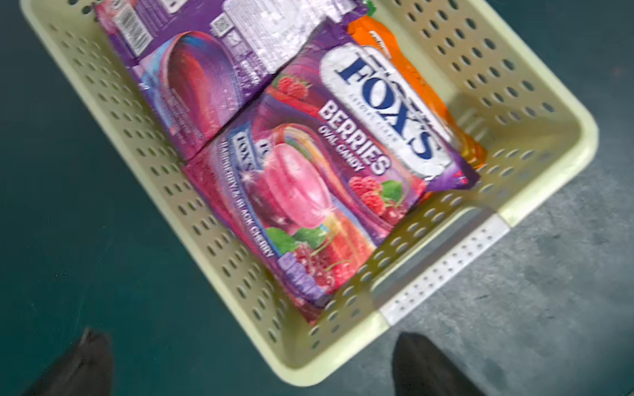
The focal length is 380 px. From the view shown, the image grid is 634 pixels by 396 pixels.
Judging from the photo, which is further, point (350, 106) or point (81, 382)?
point (350, 106)

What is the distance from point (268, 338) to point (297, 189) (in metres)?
0.08

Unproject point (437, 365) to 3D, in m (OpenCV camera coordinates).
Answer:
(0.024, 0.032, 0.091)

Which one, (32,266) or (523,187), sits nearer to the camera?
(523,187)

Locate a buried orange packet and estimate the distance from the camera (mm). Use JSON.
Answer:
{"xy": [411, 72], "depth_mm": 276}

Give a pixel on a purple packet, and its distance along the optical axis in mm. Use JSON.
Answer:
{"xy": [232, 7], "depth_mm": 237}

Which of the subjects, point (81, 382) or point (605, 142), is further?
point (605, 142)

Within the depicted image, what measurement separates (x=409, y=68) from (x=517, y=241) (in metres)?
0.14

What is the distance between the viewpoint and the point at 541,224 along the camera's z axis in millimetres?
299

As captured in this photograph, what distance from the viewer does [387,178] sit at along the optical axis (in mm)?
232

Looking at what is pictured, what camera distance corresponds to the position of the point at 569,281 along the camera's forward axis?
0.993ft

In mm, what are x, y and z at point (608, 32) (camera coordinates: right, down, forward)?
(197, -109, 286)

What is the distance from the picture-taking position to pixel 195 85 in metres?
0.25

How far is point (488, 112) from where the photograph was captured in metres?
0.28

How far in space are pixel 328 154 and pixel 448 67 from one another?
11.2 centimetres

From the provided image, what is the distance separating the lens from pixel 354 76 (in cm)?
23.4

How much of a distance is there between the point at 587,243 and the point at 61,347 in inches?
16.12

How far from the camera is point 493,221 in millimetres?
217

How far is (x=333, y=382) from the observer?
1.017 ft
